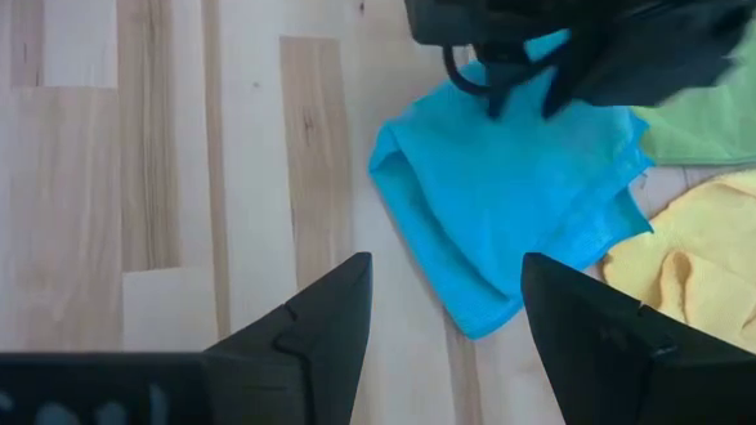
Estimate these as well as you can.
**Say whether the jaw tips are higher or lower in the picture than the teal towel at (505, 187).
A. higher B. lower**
B

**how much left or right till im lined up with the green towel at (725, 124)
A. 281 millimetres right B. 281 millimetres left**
A

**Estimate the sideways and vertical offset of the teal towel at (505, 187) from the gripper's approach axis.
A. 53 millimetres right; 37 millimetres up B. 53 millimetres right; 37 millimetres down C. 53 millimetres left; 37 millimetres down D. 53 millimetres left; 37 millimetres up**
B

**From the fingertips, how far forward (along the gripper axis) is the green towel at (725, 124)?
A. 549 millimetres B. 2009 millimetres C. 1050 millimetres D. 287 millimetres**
D

